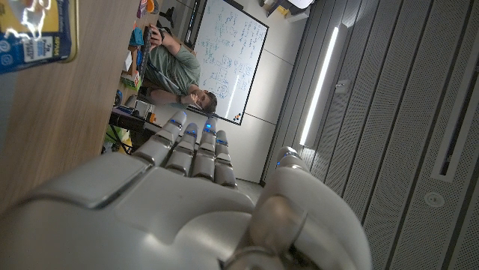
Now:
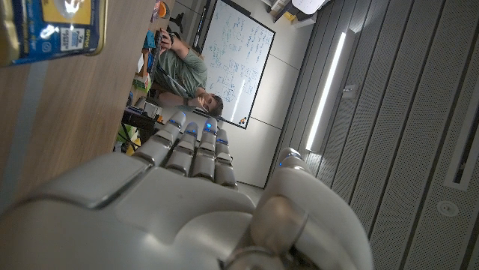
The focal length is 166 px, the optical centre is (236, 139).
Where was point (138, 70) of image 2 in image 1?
[126, 69]
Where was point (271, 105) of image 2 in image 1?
[265, 101]
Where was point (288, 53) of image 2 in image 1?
[282, 48]
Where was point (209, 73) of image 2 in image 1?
[202, 70]
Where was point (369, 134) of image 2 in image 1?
[361, 129]
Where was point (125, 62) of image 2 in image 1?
[109, 63]
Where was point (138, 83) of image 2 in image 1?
[127, 82]
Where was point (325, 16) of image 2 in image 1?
[319, 10]
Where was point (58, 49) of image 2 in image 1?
[21, 60]
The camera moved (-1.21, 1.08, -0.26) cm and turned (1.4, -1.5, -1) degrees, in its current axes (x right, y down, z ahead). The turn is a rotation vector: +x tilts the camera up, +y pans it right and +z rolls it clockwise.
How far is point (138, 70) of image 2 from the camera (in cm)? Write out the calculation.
Same point in image 1: (126, 69)
Lens distortion: small, but non-square pixels can throw off triangulation
Depth ≈ 65.4 cm
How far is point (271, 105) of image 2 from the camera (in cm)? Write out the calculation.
Same point in image 1: (265, 101)
Lens distortion: small
With the camera's turn undone = (265, 101) rotated by (-1.4, 1.5, 1) degrees = (270, 106)
Disparity in x = 270 - 271 = -1 px, too small to triangulate
Depth ≈ 232.5 cm
